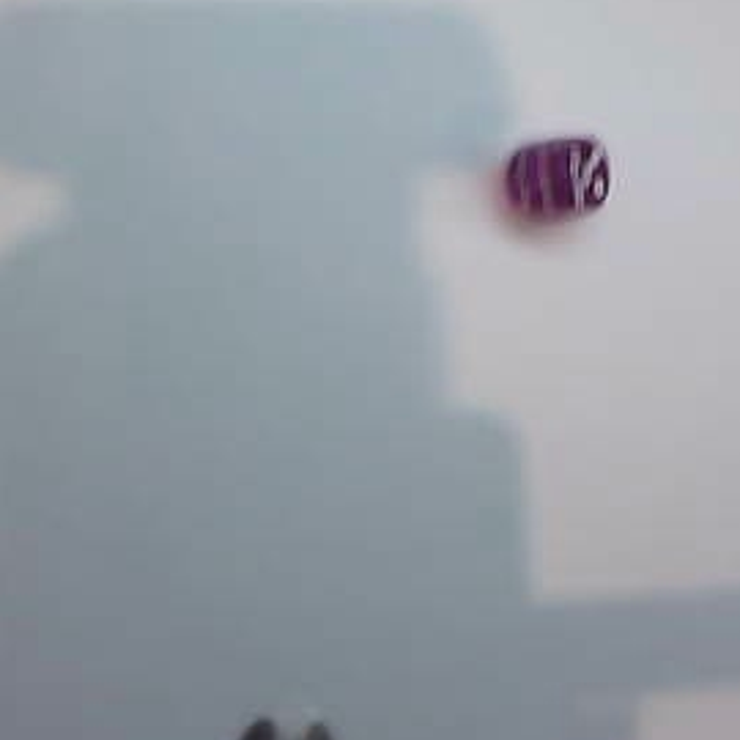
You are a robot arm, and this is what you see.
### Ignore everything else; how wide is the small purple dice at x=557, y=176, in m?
0.017 metres

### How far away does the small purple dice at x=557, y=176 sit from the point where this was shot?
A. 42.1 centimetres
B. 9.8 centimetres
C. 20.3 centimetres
C. 20.3 centimetres

